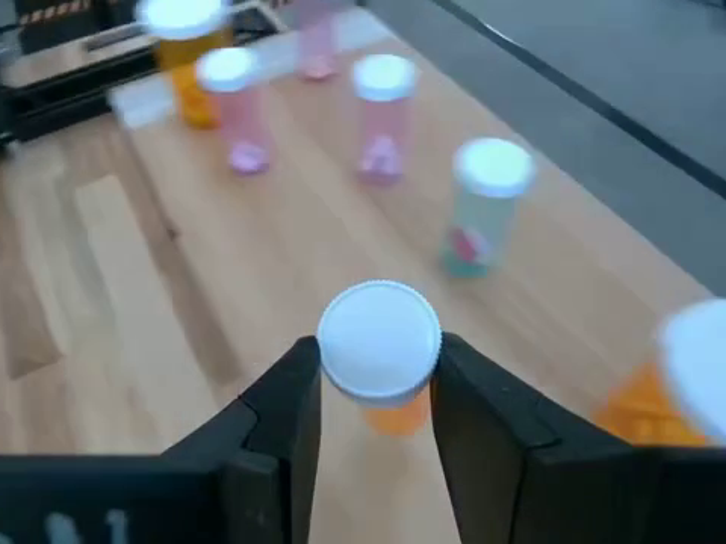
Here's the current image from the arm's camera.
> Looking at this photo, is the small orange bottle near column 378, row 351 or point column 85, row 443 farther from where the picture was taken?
Point column 85, row 443 is deeper.
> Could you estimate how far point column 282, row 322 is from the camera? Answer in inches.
Approximately 8.4in.
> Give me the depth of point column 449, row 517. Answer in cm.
Its depth is about 17.0cm.
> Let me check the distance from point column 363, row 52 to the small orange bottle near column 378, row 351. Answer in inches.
11.5in or so.
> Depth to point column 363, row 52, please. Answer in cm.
I'd estimate 33.8cm.
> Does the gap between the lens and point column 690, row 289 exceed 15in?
Nope
